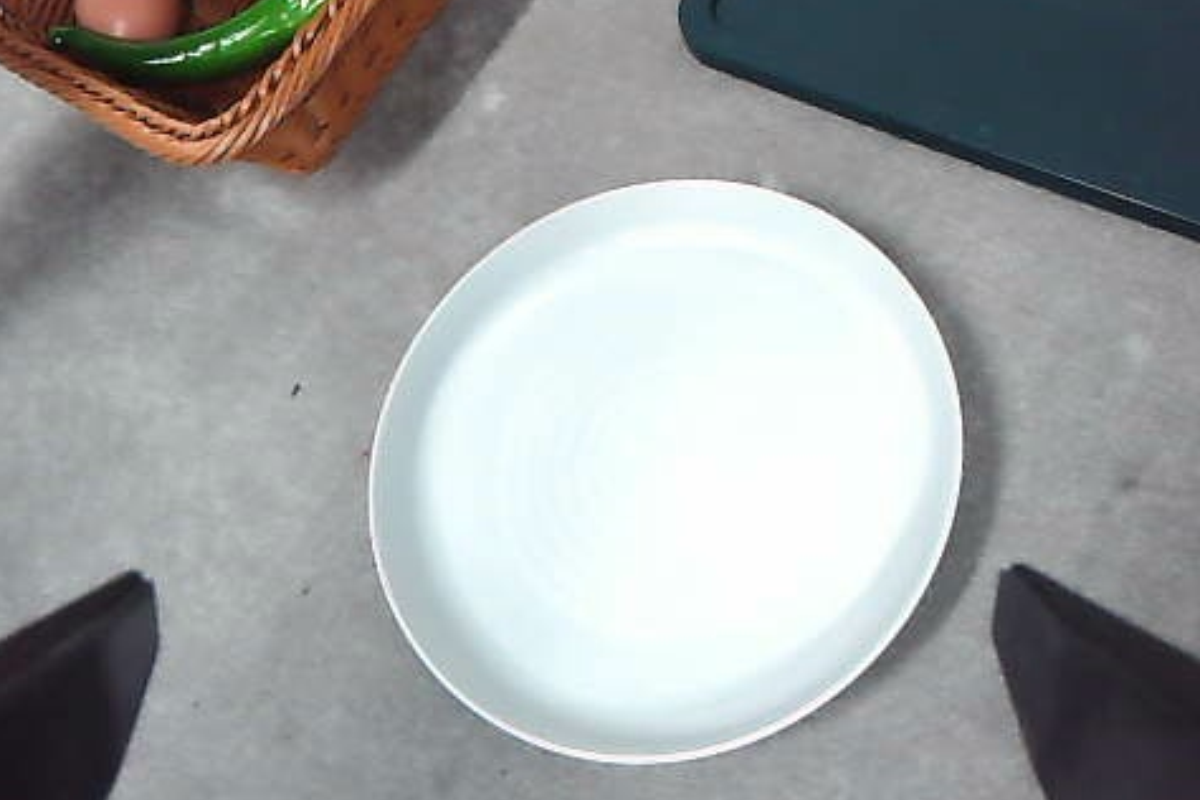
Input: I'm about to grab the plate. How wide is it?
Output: approx. 185 mm
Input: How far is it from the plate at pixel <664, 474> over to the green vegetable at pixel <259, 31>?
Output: approx. 252 mm
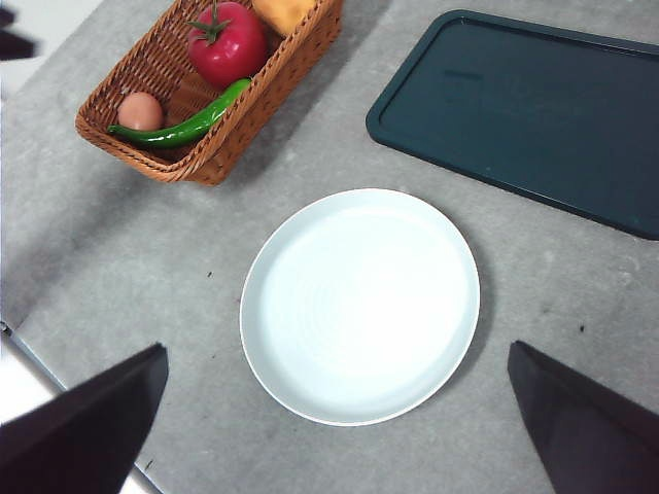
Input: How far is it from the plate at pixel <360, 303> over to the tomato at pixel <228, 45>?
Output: approx. 289 mm
